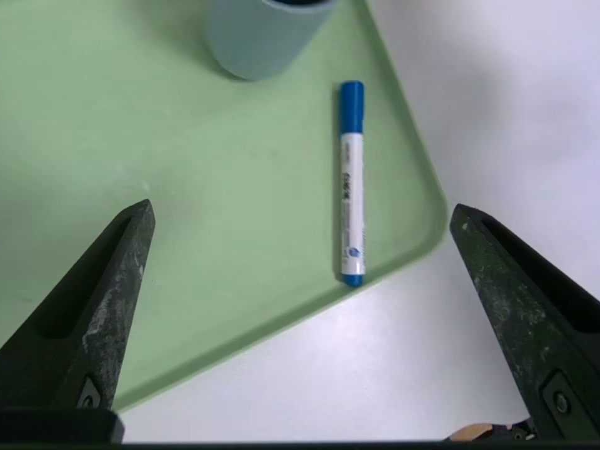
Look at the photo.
How far into the scene is the point at column 382, row 95, counting from the camera in centimetres? Round it. Answer in JSON.
Answer:
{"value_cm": 31}
How far into the scene is the point at column 406, row 80, counting from the camera in centimetres? Round it. Answer in JSON.
Answer:
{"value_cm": 32}
How far into the scene is the point at column 345, row 395, counting from the camera in centimetres? Round it. Answer in JSON.
Answer:
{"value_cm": 30}
How far into the scene is the point at column 426, row 345, counting from the camera in centimetres? Round it. Answer in JSON.
Answer:
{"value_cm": 32}
How far into the scene is the point at column 244, row 325, counting from the camera in centimetres? Round it. Answer in JSON.
Answer:
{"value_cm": 27}
How far into the scene is the point at column 475, row 140, counting from the camera in centimetres? Round it. Answer in JSON.
Answer:
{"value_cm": 34}
how far away is the point at column 382, row 95 from the point at column 426, row 345
[centimetres] Round it. Answer in JSON.
Answer:
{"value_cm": 20}
